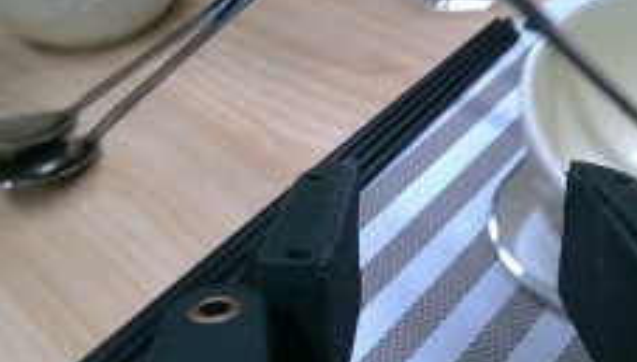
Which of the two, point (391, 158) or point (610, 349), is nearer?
point (610, 349)

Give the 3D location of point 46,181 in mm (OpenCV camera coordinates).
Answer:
(-109, 0, 266)

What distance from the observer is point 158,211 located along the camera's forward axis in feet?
0.79

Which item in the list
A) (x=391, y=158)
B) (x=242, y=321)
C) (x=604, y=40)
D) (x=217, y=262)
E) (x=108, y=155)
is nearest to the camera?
(x=242, y=321)

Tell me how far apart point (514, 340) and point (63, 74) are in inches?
10.02

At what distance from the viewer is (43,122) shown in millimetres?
286

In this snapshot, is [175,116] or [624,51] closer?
[624,51]

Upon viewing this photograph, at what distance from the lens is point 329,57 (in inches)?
11.52

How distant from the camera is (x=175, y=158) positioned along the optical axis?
0.26 meters

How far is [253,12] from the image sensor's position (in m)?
0.33

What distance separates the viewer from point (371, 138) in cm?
24.3

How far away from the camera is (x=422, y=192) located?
22.2 cm

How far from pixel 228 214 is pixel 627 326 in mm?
176

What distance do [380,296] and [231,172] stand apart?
0.09m

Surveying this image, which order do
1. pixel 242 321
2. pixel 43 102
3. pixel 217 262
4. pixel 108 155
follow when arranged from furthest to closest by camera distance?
1. pixel 43 102
2. pixel 108 155
3. pixel 217 262
4. pixel 242 321

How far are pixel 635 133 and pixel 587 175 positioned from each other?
12.3 cm

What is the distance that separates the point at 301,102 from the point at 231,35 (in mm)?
73

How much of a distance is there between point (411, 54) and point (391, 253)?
115 millimetres

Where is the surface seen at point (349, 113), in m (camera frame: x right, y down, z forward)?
(0.014, -0.029, 0.260)

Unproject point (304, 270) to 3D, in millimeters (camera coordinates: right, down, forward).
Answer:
(-1, 11, 74)

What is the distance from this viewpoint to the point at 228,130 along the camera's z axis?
0.27 metres

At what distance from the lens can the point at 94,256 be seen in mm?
232
